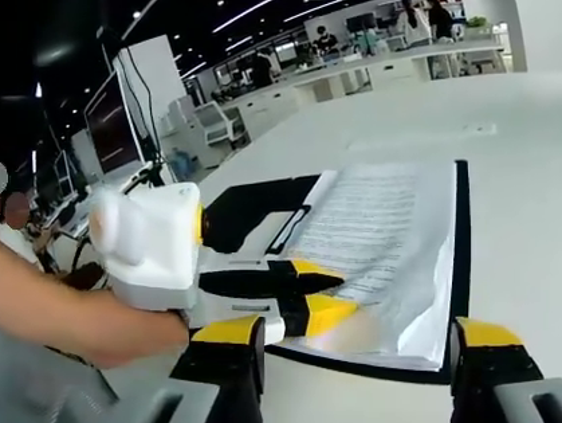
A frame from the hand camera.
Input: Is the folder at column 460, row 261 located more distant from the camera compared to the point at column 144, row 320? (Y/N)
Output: Y
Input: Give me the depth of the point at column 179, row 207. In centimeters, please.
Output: About 16.1 cm.
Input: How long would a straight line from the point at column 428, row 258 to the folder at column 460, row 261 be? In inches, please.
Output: Straight line: 1.2 in.
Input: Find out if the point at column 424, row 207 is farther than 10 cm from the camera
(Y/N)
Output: Y
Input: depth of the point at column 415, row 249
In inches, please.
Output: 9.5 in from the camera.
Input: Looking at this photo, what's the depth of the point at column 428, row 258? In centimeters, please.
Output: Roughly 22.2 cm.
